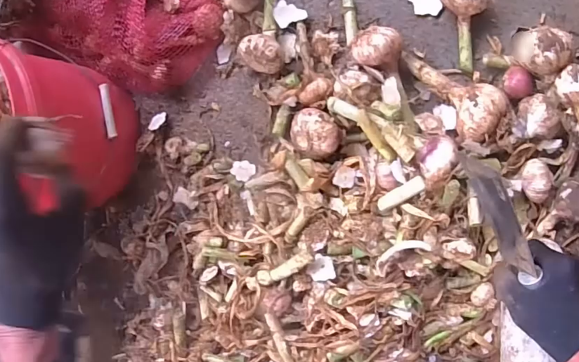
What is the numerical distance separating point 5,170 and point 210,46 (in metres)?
0.363

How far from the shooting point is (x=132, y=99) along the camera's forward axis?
0.571 meters

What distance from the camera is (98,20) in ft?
1.523

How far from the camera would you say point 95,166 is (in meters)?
0.473

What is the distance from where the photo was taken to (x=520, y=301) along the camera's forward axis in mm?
322

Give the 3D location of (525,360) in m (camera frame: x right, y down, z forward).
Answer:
(0.256, 0.187, 0.386)

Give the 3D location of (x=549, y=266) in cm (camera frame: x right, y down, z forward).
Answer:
(22.4, 6.8, 31.9)

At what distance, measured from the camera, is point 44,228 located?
0.778 ft

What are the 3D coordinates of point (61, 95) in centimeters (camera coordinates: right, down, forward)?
(-24.5, -9.8, 41.6)

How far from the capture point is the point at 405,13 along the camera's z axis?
0.478 metres

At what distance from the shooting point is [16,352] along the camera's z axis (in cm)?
22.7

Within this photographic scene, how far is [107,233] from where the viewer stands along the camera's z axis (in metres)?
0.604

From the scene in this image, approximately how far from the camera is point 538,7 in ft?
1.415
